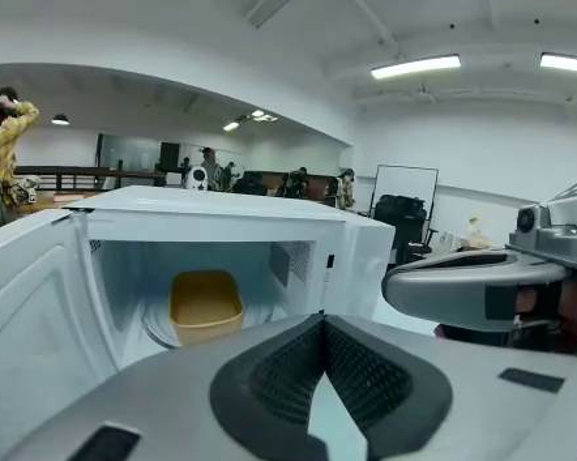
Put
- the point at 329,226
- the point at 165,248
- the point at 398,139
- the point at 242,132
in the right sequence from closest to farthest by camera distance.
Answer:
the point at 329,226
the point at 165,248
the point at 398,139
the point at 242,132

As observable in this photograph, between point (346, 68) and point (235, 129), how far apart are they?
10.704 feet

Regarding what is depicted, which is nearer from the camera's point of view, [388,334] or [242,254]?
[388,334]

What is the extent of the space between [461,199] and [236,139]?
5.288 metres

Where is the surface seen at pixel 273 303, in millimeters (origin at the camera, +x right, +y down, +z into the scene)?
(-33, 151, 402)

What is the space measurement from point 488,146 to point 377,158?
207.6 centimetres

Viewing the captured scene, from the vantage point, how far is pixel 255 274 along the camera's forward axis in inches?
19.99

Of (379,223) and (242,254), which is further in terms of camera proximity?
(242,254)

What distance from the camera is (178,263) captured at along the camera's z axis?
458 millimetres

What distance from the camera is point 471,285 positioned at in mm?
70

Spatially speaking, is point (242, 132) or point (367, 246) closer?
point (367, 246)

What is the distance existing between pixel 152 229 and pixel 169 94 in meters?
5.279

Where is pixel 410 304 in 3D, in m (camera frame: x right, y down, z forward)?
(0.068, 0.044, 0.096)

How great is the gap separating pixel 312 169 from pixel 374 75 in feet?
7.966

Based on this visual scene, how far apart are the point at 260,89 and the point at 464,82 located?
10.568ft

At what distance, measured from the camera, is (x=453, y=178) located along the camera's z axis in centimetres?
249.1

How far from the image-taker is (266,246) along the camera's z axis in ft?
1.569

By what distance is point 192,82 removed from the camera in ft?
6.697

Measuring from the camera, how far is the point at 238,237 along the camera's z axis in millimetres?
236

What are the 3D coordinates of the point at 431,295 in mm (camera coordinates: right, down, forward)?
(75, 37, 87)

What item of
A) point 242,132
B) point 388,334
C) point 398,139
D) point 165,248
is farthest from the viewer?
point 242,132

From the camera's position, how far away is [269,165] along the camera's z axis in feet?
16.635

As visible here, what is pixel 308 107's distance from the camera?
120.46 inches
